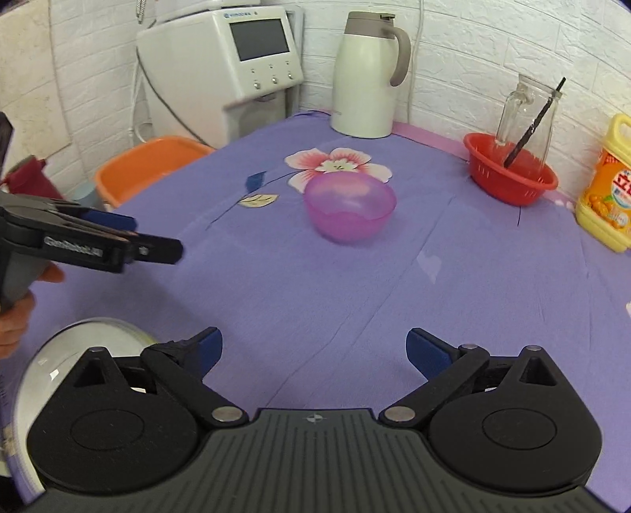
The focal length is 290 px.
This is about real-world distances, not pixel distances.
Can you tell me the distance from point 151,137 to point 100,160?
19.4cm

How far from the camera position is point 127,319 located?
9.30 inches

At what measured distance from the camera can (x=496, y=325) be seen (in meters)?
0.243

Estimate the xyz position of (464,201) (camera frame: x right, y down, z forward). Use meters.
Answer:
(0.218, -0.081, 0.390)

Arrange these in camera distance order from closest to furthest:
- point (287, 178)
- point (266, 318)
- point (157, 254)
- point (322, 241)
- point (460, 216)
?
point (157, 254), point (266, 318), point (322, 241), point (460, 216), point (287, 178)

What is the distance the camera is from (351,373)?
214 millimetres

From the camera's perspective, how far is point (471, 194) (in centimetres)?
40.9

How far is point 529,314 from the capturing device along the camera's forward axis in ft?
0.819

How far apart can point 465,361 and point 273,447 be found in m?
0.062

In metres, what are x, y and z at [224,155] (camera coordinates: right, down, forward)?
(-0.157, -0.174, 0.465)

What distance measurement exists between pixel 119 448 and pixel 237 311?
8.61 inches

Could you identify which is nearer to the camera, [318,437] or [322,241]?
[318,437]

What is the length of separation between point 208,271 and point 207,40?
50.4cm

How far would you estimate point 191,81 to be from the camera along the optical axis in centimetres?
55.4

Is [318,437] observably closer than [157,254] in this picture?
Yes

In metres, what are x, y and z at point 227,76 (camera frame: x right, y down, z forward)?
(-0.180, -0.365, 0.493)

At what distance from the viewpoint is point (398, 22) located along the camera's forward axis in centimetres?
44.6

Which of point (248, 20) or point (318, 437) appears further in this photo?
point (248, 20)

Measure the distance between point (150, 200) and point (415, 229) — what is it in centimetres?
36.5

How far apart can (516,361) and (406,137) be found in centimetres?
56.9

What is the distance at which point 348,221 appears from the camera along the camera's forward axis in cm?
27.8

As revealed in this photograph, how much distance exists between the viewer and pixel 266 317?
9.78 inches

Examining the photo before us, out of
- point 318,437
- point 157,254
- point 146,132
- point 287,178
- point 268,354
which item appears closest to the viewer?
point 318,437
